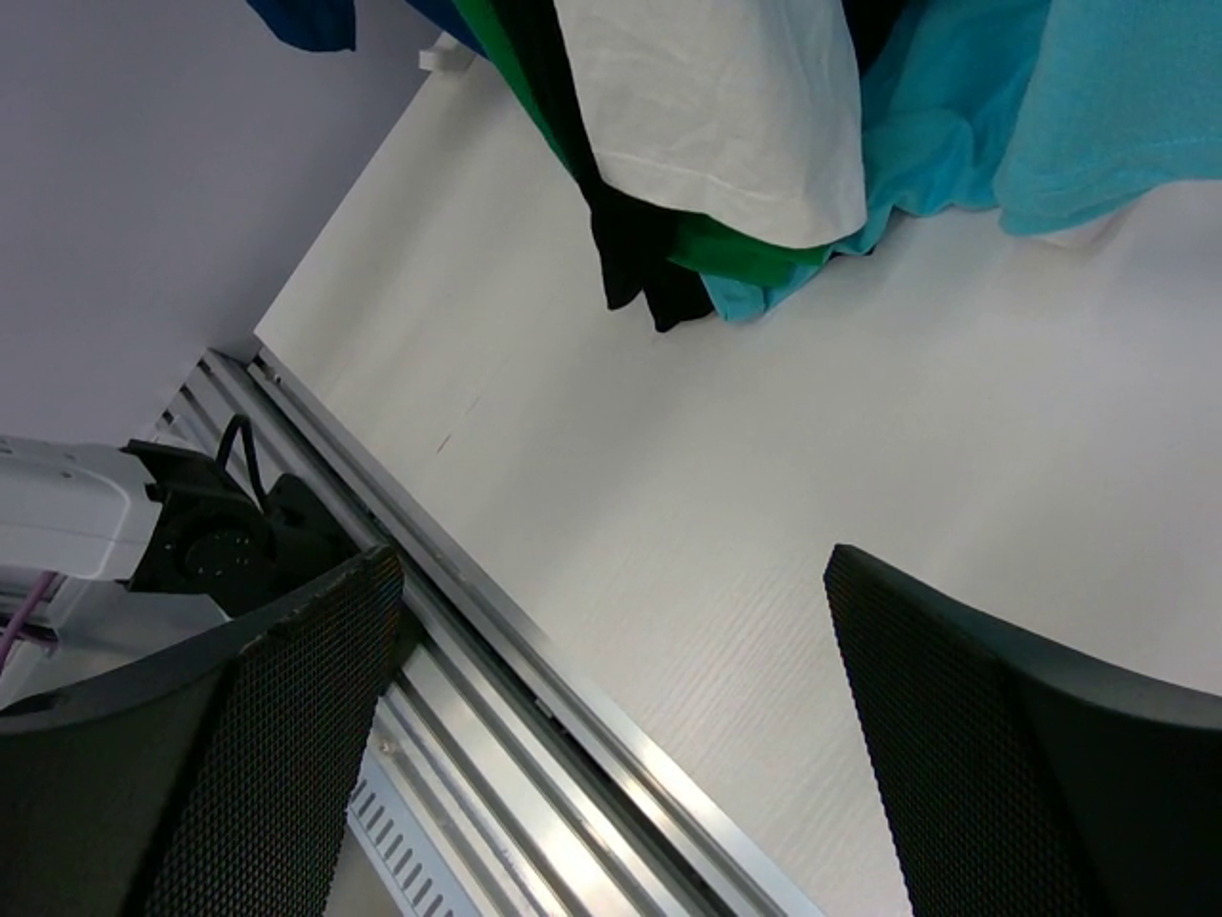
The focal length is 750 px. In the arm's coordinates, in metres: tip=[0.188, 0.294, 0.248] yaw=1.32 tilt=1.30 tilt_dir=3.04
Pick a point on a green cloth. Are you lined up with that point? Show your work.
Green cloth: pixel (715, 249)
Spot straight below the gripper: (869, 681)
Error right in the picture ≈ -0.043 m
Error up in the picture ≈ 0.228 m
Picture right, in the arm's axes = (cos(yaw), sin(yaw)) = (cos(1.32), sin(1.32)) = (0.248, 0.969)
Picture up, in the arm's axes = (-sin(yaw), cos(yaw)) = (-0.969, 0.248)
Move = error right × picture right + error up × picture up = -0.043 × (0.248, 0.969) + 0.228 × (-0.969, 0.248) = (-0.232, 0.015) m
Goal = tip + move = (0.188, 0.294) + (-0.232, 0.015) = (-0.044, 0.309) m
Distance to move = √((-0.232)² + 0.015²) = 0.232 m
Lined up (within 0.02 m)? 0.232 ≥ 0.02, so no
